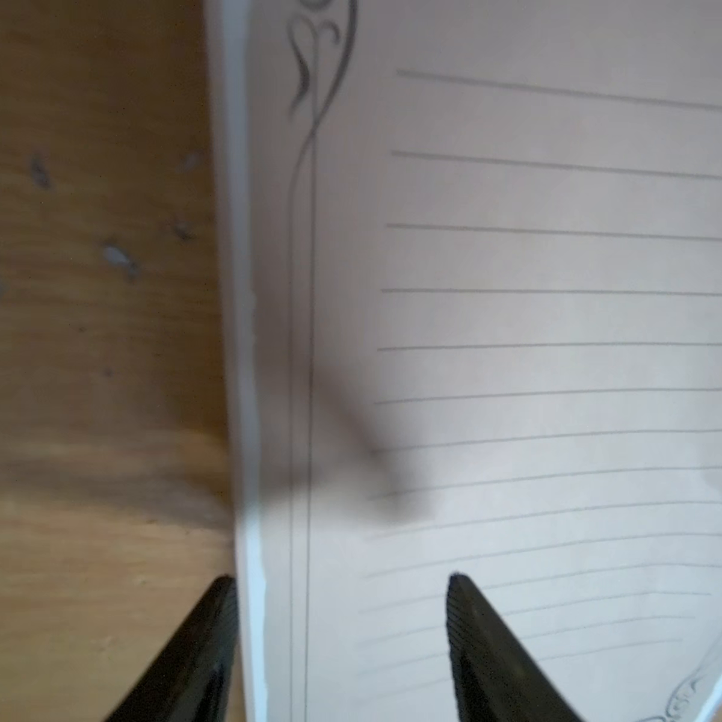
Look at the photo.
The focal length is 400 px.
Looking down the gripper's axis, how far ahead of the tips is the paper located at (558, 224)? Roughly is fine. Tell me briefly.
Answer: Estimated 23 mm.
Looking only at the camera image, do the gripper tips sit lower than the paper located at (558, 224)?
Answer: Yes.
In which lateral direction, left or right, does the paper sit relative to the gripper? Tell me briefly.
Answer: Going by the photo, right.
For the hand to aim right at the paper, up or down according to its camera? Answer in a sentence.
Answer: Shift up, then it points at the paper.
